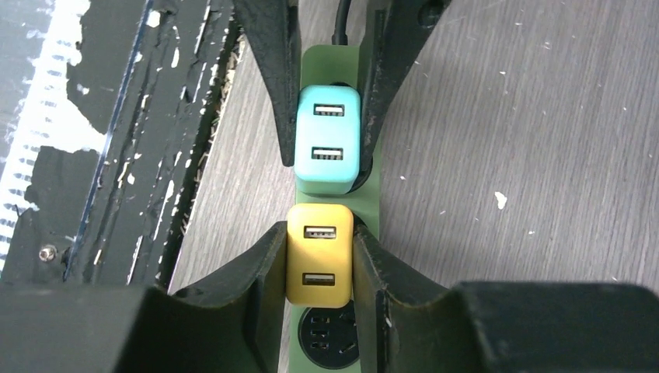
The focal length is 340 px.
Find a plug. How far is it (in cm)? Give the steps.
Location: (326, 167)
Edge pixels: (325, 194), (330, 85)
Apparent span = sqrt((330 - 325)**2 + (194 - 85)**2) = 109 px
Actual span ~ 4.4 cm
Depth = focal length * actual span / apparent span = 340 * 4.4 / 109 = 13.7 cm
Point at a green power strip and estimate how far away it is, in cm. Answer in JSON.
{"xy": [330, 61], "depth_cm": 18.9}
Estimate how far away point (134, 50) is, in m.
0.230
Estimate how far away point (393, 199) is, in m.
0.215
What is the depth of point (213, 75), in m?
0.228
